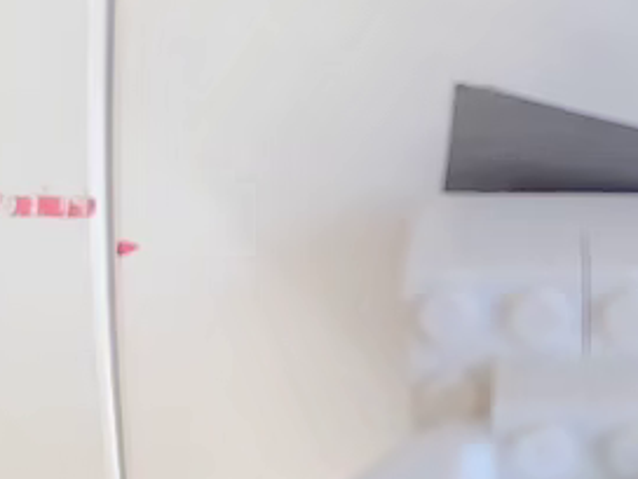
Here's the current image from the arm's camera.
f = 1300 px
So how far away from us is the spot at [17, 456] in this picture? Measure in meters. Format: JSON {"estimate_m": 0.174}
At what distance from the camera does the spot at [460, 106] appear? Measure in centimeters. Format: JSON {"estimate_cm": 13.1}
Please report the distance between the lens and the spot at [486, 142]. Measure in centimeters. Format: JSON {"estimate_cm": 13.1}
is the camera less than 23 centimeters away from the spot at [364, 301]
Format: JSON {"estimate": true}
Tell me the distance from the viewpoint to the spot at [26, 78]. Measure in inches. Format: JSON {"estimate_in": 5.9}
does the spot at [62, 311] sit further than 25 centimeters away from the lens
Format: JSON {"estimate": false}
